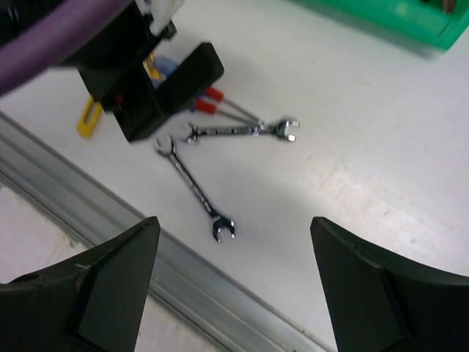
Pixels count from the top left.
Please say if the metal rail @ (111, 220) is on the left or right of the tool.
left

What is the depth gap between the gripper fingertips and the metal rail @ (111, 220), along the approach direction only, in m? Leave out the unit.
0.134

